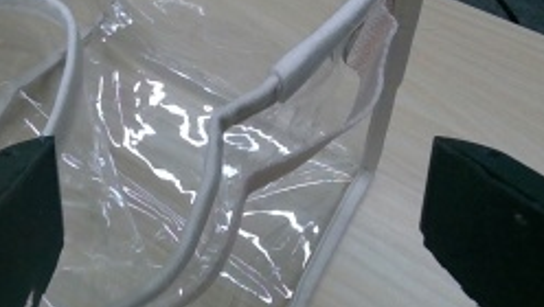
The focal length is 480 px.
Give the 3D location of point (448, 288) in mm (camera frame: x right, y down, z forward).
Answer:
(103, 80, 305)

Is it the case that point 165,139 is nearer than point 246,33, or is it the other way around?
point 165,139

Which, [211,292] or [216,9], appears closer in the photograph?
[211,292]

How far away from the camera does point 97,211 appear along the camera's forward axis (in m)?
0.303

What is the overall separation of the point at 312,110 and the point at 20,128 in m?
0.214

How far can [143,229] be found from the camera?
0.301 m

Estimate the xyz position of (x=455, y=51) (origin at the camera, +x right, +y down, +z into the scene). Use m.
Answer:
(0.140, -0.080, 0.389)

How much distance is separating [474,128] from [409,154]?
5.4cm

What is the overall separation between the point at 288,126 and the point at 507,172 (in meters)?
0.262

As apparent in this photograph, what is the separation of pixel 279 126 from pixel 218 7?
124 mm

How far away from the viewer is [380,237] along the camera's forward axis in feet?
1.035

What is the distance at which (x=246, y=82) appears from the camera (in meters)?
0.359

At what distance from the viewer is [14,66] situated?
1.158 feet

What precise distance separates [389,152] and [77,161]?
215mm

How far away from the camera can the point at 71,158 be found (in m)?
0.316

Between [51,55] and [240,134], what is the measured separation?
166mm

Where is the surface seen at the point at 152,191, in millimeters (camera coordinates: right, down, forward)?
(-80, 26, 313)

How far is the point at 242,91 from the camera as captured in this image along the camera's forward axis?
354mm

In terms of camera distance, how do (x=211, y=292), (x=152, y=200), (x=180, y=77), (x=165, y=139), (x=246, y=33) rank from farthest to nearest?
(x=246, y=33), (x=180, y=77), (x=165, y=139), (x=152, y=200), (x=211, y=292)

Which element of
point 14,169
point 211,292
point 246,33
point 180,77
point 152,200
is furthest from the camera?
point 246,33

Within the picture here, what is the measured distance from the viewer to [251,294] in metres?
0.291

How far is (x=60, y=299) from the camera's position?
0.277m

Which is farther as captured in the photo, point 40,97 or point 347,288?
point 40,97
